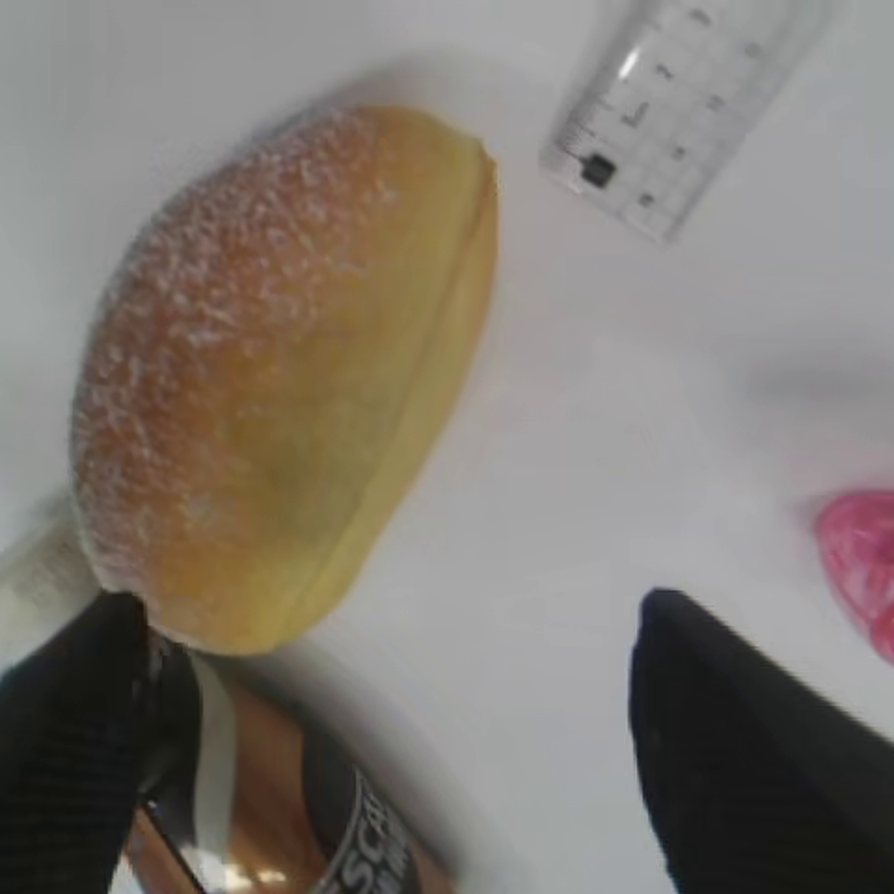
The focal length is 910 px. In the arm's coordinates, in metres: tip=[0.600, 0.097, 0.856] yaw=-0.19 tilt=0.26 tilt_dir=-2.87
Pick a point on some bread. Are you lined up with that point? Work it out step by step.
Bread: pixel (280, 373)
Where the gripper would land: (480, 380)
Error right in the picture: about -0.024 m
Error up in the picture: about 0.026 m
Picture right, in the arm's axes = (cos(yaw), sin(yaw)) = (cos(-0.19), sin(-0.19)) = (0.982, -0.189)
Picture up, in the arm's axes = (-sin(yaw), cos(yaw)) = (0.189, 0.982)
Move = error right * picture right + error up * picture up = -0.024 * (0.982, -0.189) + 0.026 * (0.189, 0.982) = (-0.019, 0.030) m
Target = tip + move = (0.600, 0.097) + (-0.019, 0.030) = (0.581, 0.127) m
Distance to move = sqrt((-0.019)^2 + 0.030^2) = 0.036 m
Lined up (within 0.02 m)? 0.036 >= 0.02, so no
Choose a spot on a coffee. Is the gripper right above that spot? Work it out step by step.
Coffee: pixel (280, 803)
Where the gripper would land: (480, 380)
Error right in the picture: about -0.035 m
Error up in the picture: about -0.092 m
Picture right, in the arm's axes = (cos(yaw), sin(yaw)) = (cos(-0.19), sin(-0.19)) = (0.982, -0.189)
Picture up, in the arm's axes = (-sin(yaw), cos(yaw)) = (0.189, 0.982)
Move = error right * picture right + error up * picture up = -0.035 * (0.982, -0.189) + (-0.092) * (0.189, 0.982) = (-0.052, -0.084) m
Target = tip + move = (0.600, 0.097) + (-0.052, -0.084) = (0.548, 0.013) m
Distance to move = sqrt((-0.052)^2 + (-0.084)^2) = 0.099 m
Lined up (within 0.02 m)? 0.099 >= 0.02, so no
